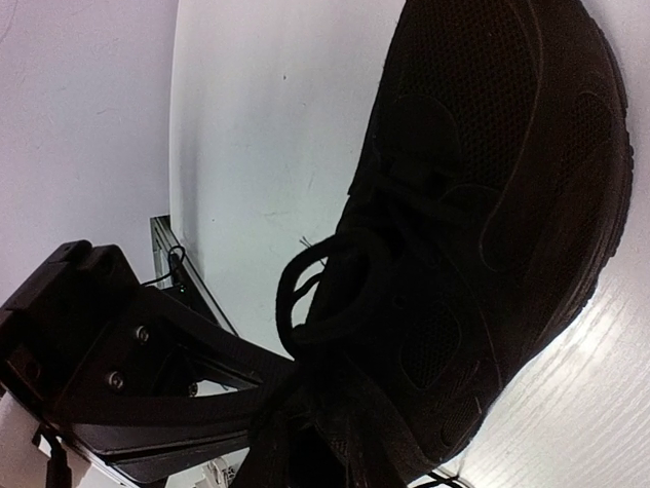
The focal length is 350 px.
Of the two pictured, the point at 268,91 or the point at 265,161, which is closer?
the point at 268,91

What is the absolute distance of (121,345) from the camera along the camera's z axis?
0.106m

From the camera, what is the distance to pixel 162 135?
54.6 cm

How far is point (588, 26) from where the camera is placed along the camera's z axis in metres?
0.071

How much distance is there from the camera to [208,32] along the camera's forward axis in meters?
0.353

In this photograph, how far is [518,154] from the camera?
0.270 ft

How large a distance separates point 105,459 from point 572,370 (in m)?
0.197

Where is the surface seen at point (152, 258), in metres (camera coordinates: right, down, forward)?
(-0.357, 0.030, 0.674)

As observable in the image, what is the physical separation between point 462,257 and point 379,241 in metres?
0.025

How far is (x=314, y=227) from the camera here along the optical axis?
0.267 m

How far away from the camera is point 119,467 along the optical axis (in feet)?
0.309

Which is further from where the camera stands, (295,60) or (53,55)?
(53,55)

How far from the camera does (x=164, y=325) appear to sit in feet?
0.399

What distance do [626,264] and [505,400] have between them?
0.319 ft

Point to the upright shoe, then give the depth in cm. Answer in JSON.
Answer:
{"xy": [490, 202], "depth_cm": 8.8}

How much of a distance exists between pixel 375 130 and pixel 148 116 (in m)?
0.536

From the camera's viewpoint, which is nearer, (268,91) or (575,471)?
(575,471)

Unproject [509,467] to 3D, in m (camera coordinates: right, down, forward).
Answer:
(0.111, 0.133, 0.162)
